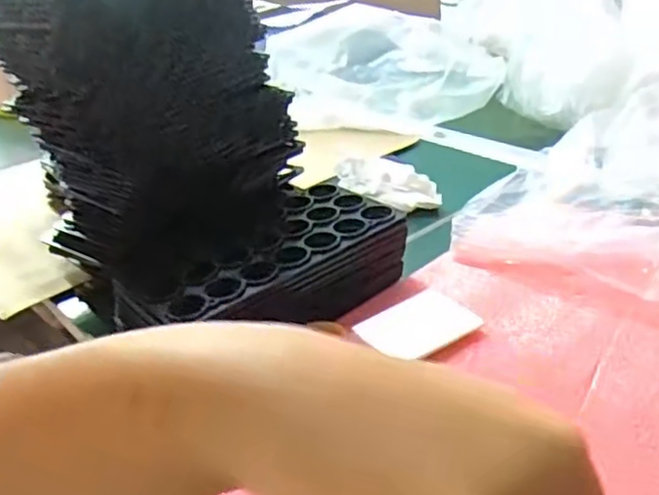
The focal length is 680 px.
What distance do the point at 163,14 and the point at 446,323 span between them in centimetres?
32.0

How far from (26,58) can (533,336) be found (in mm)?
396

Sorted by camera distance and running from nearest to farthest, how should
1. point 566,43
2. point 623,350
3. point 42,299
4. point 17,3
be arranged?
point 623,350 < point 17,3 < point 42,299 < point 566,43

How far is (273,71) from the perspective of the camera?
0.91 metres

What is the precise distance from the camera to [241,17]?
0.59m

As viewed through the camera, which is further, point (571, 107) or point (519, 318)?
point (571, 107)

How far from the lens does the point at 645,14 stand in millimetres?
621

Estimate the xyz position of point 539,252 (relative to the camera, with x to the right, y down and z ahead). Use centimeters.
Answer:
(15.7, 0.4, 51.2)

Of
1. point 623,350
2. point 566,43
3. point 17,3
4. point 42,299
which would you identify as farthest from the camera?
point 566,43

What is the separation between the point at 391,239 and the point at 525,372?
13.9cm

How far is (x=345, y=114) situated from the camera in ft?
2.84

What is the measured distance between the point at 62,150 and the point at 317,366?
0.47 m

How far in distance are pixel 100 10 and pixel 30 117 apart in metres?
0.11

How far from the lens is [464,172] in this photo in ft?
2.29

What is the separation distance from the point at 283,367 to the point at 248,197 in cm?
50.2

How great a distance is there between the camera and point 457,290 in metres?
0.49

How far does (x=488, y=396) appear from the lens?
156mm

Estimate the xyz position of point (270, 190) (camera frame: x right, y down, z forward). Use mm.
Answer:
(-57, -55, 660)

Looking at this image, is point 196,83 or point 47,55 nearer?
point 47,55

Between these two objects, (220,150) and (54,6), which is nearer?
(54,6)

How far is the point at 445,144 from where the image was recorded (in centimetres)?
78.3

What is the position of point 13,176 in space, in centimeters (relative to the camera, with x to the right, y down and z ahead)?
(-40.7, -9.1, 87.8)

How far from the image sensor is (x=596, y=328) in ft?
1.45
